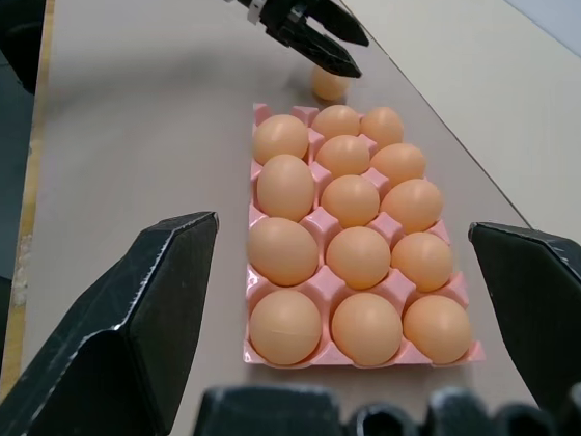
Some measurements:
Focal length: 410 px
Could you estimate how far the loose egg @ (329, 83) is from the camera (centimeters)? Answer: approx. 40.9cm
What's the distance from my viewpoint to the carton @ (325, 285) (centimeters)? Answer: approx. 23.8cm
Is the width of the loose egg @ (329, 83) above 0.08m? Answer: no
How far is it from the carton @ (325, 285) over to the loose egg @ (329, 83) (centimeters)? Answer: approx. 23.9cm
